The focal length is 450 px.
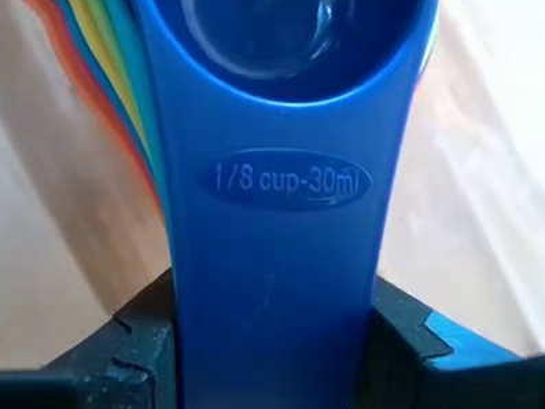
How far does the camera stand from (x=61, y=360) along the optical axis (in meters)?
0.06

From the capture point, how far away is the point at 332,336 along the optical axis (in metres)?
0.08

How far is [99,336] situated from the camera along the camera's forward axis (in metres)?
0.06

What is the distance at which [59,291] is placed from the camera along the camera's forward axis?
0.432 feet

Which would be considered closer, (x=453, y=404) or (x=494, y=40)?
(x=453, y=404)

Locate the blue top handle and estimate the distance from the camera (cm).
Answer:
(271, 269), 7.1 cm

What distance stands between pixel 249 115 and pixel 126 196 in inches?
3.44

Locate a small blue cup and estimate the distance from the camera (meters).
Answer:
[298,8], 0.073 meters

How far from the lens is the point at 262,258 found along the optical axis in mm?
70

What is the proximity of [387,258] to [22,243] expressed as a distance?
123mm

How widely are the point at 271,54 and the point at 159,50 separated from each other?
2.0cm

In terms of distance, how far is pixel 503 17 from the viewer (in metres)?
0.18

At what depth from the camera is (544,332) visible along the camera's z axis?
0.602ft

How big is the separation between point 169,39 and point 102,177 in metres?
0.09

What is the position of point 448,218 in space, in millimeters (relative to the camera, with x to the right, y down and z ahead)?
(63, 5, 172)

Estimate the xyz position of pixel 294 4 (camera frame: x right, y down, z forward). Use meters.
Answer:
(0.003, -0.032, 0.072)

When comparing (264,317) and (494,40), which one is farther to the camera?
(494,40)

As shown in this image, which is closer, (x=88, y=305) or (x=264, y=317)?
(x=264, y=317)

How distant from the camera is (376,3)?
70 millimetres
